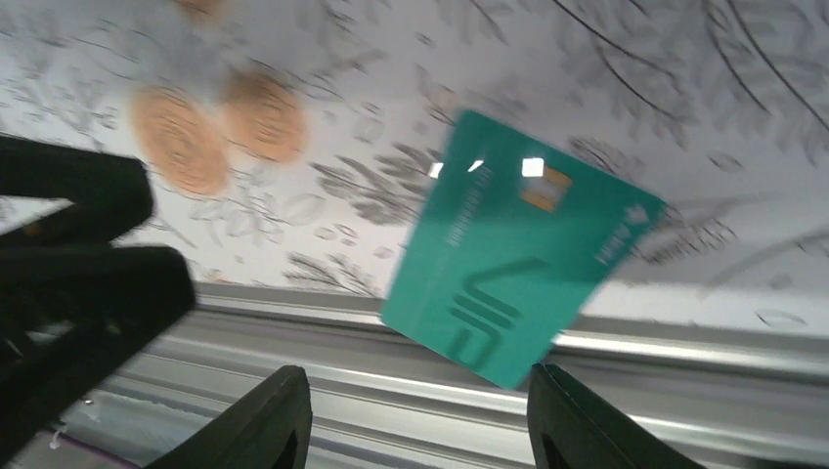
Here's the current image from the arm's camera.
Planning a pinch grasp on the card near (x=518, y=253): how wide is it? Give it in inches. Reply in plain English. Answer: Measured across, the card near (x=518, y=253) comes to 2.1 in.
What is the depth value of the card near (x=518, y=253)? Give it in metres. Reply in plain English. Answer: The card near (x=518, y=253) sits 0.117 m from the camera.
